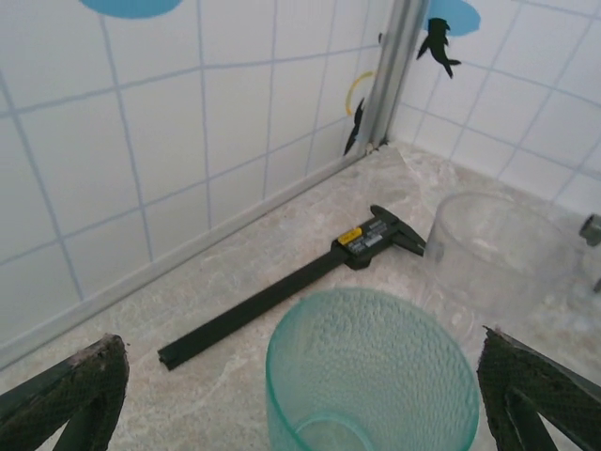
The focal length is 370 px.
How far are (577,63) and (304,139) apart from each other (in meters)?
0.318

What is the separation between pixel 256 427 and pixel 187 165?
0.219 meters

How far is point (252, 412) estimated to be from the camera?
0.692ft

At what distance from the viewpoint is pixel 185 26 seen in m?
0.263

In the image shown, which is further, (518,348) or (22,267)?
(22,267)

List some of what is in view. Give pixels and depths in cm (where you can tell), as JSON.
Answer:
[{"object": "pale teal cup", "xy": [371, 376], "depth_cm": 18.8}, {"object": "clear glass", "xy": [498, 249]}, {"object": "black caliper", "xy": [291, 282], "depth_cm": 28.3}]

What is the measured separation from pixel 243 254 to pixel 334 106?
26.0 cm

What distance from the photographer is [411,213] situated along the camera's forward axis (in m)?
0.393

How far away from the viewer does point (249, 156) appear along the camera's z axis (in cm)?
38.9

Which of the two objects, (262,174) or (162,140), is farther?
(262,174)

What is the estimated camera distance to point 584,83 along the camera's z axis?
0.412 meters

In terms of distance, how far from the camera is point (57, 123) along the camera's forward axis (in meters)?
0.226

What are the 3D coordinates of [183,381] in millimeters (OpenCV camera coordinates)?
(-70, 93, 221)

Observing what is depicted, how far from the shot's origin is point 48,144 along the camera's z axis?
0.227 meters

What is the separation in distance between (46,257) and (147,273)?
0.093m

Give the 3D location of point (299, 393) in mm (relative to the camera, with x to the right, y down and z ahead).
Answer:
(0, 87, 192)

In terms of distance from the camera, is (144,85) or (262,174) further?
(262,174)

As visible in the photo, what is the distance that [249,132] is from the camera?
36.9cm
